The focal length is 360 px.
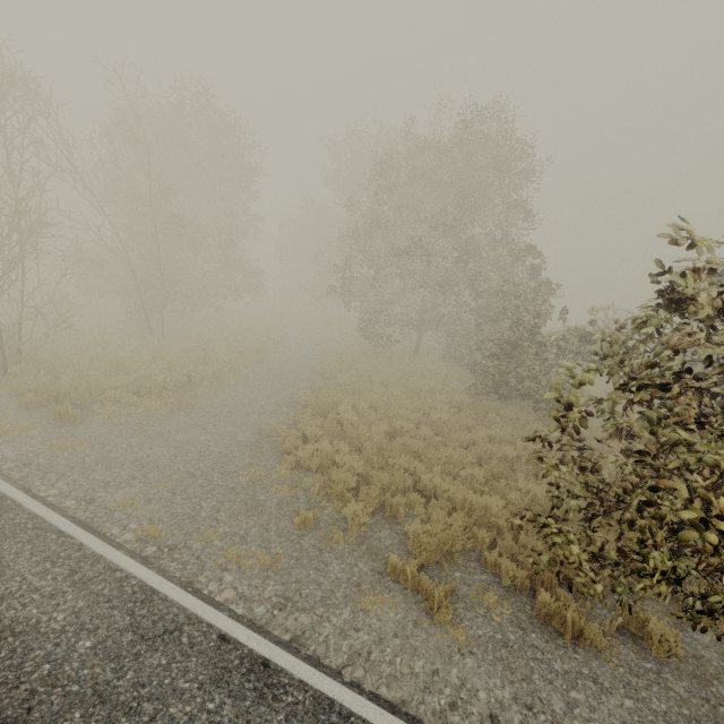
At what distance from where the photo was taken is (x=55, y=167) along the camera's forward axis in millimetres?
13602

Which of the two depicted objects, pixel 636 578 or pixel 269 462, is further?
pixel 269 462

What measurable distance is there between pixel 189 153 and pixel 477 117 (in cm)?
1675

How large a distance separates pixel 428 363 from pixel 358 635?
1507cm

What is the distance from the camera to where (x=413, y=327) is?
22.7m

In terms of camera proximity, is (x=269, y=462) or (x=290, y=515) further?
(x=269, y=462)

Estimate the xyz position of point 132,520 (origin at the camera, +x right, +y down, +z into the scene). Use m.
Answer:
(-3.71, 2.57, 5.86)

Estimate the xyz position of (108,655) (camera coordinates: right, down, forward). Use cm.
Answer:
(-259, 300, 370)

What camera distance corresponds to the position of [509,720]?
3762 mm

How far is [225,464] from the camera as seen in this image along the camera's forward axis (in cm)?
785

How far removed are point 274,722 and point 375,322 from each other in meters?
18.0

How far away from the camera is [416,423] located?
11.7m

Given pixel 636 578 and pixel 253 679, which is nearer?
pixel 253 679

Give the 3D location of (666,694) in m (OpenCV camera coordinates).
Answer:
(3.56, 3.88, 4.23)

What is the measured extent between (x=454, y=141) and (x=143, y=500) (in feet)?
60.0

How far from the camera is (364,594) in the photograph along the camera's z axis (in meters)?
5.05

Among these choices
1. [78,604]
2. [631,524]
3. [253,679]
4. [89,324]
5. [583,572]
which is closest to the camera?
[631,524]

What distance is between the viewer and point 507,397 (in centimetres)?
1440

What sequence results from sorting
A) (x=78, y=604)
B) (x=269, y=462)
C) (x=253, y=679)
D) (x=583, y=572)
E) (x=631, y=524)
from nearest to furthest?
1. (x=631, y=524)
2. (x=253, y=679)
3. (x=583, y=572)
4. (x=78, y=604)
5. (x=269, y=462)

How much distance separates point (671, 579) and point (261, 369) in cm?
1467

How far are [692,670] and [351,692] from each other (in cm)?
439

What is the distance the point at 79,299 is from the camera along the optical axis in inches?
1084
